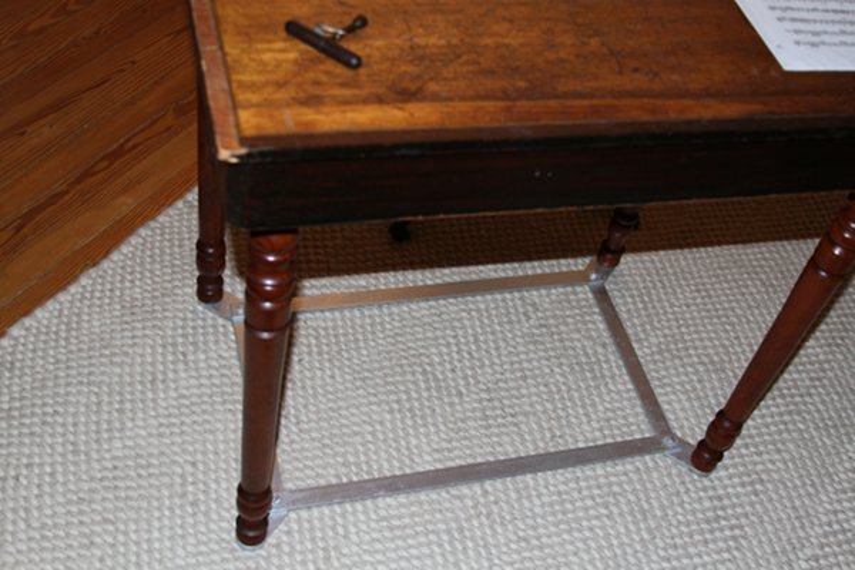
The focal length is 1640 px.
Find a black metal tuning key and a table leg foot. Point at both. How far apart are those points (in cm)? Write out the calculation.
Black metal tuning key: at (328, 39), depth ≈ 220.8 cm
Table leg foot: at (262, 375), depth ≈ 234.4 cm
Difference across the image ≈ 47.2 cm
Depth difference = 234.4 - 220.8 = 13.6 cm
Distance = √(difference across the image² + depth difference²) = √(47.2² + 13.6²) = 49.1 cm
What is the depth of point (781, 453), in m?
3.052
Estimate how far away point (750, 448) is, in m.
3.049
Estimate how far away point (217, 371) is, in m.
2.974
